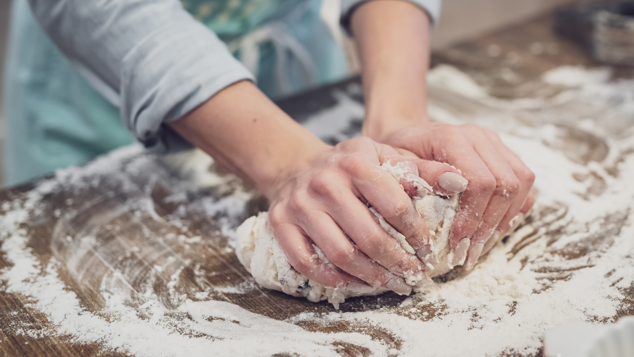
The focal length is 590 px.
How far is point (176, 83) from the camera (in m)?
0.619
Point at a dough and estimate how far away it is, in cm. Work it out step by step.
Pixel: (300, 286)
Edges: (245, 267), (449, 232)
Apparent size = sqrt((449 - 245)^2 + (267 - 232)^2) = 207 px
Real size: about 20.0 cm
Depth = focal length * real size / apparent size = 590 * 20.0 / 207 = 57.0 cm
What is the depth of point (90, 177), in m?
0.769
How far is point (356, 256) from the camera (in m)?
0.534
